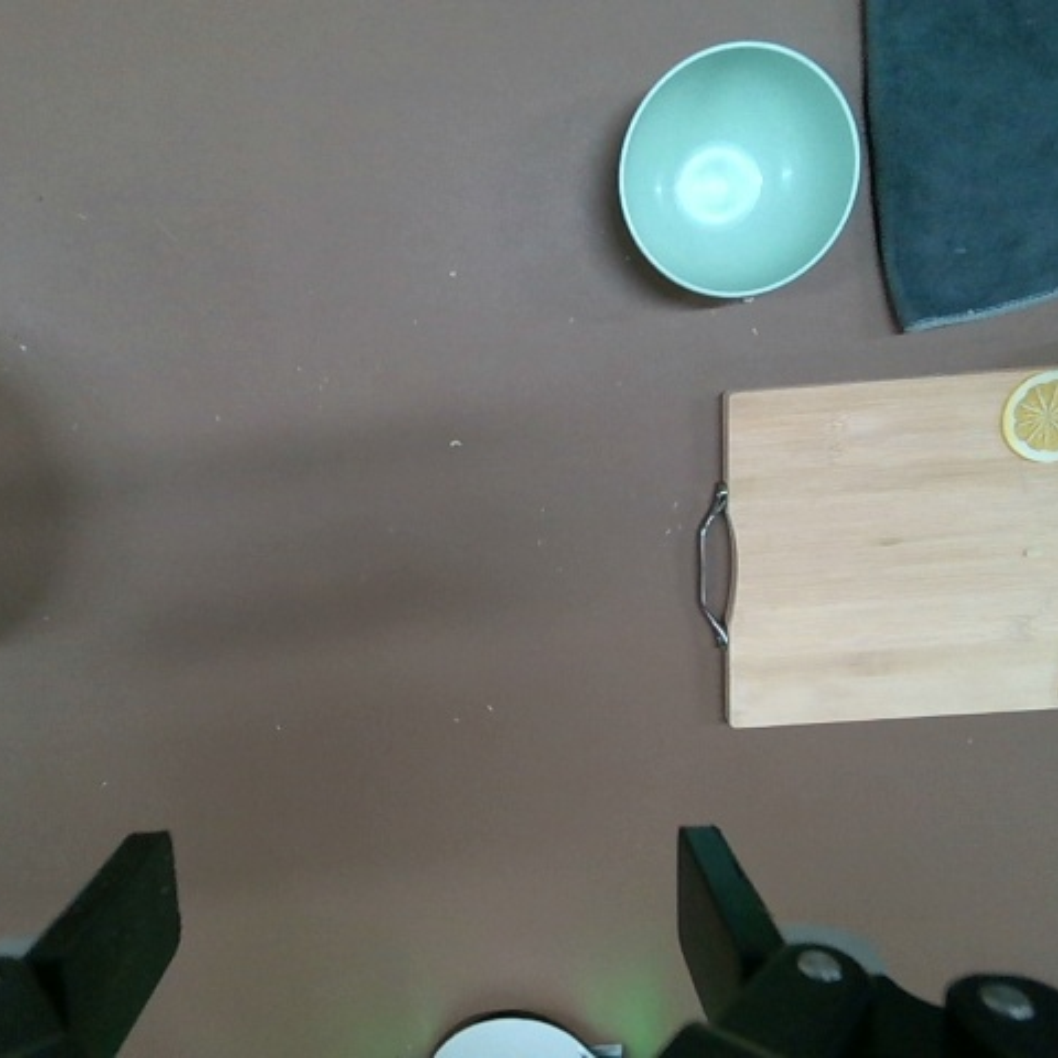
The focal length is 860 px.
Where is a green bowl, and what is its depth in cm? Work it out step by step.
Position in the image: (741, 155)
Opposite edges: (620, 169), (860, 169)
Span in pixels = 860 − 620 = 240 px
True span ≈ 13.1 cm
Depth = focal length × true span / span in pixels = 860 × 13.1 / 240 = 46.9 cm
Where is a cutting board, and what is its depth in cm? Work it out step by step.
Position in the image: (909, 560)
Opposite edges: (944, 377), (963, 714)
Span in pixels = √((963 − 944)² + (714 − 377)²) = 338 px
True span ≈ 23.6 cm
Depth = focal length × true span / span in pixels = 860 × 23.6 / 338 = 60.0 cm
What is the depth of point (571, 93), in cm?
50.9
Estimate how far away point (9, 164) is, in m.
0.528
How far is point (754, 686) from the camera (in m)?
0.591
